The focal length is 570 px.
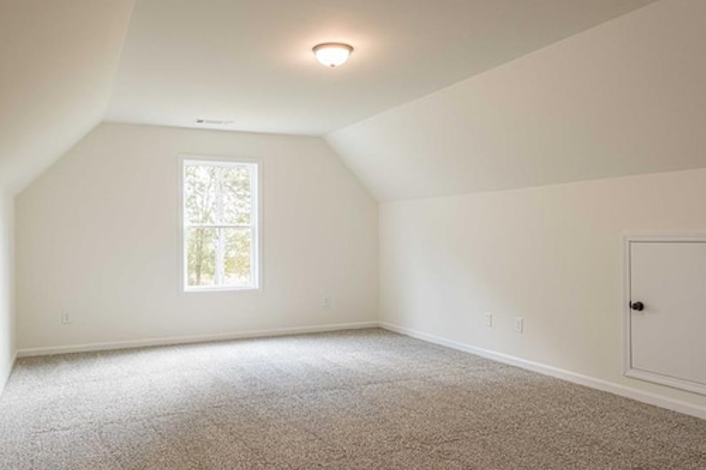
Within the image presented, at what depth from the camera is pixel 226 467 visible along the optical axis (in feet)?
9.81

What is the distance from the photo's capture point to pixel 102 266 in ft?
19.7

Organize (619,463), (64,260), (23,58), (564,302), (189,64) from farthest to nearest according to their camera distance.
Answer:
(64,260) > (564,302) > (189,64) > (619,463) > (23,58)

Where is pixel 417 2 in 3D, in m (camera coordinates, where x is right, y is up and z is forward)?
(0.34, 1.23, 3.06)

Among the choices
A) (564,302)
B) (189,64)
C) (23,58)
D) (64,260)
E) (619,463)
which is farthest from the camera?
(64,260)

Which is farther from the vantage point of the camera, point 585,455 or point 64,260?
point 64,260

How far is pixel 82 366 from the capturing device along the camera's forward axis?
5.25m

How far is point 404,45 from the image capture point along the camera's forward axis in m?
3.76

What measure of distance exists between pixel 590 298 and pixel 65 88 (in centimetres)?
415

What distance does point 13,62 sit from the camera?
7.87 ft

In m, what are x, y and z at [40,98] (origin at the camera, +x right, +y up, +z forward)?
(-1.79, 0.78, 3.17)

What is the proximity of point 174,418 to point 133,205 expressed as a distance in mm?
3122

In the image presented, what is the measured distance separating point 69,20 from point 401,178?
460cm

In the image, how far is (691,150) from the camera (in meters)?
3.83

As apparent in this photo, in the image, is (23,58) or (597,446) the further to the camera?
(597,446)

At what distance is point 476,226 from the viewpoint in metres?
5.94

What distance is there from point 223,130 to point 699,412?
5.29 metres

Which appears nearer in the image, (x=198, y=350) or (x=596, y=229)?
(x=596, y=229)

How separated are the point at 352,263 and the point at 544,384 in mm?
3277

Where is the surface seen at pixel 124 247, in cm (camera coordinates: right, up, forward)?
(-252, -14, 613)

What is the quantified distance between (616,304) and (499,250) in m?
1.35

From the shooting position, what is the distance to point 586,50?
12.1ft

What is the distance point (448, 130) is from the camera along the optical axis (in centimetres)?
531
